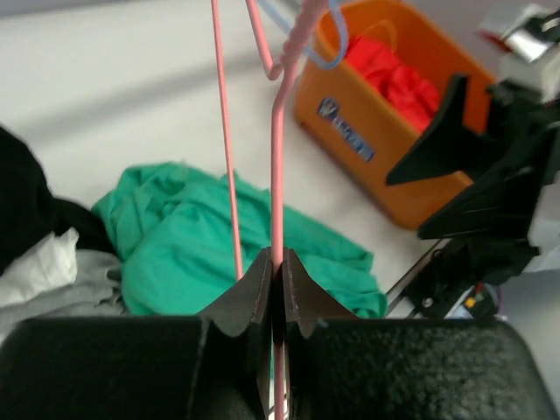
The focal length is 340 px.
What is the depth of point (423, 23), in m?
0.621
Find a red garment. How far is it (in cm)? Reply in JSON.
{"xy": [397, 80], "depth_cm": 59.7}
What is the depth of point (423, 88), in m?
0.633
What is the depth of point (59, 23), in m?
0.567
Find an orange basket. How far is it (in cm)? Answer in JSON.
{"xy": [368, 139], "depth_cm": 51.7}
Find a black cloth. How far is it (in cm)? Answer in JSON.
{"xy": [31, 213], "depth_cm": 32.6}
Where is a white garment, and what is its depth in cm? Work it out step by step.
Pixel: (47, 267)
Endpoints: (30, 249), (47, 291)
Apparent span = sqrt((47 - 30)^2 + (291 - 249)^2) = 45 px
Actual span ≈ 4.4 cm
Depth = focal length * actual span / apparent span = 340 * 4.4 / 45 = 33.2 cm
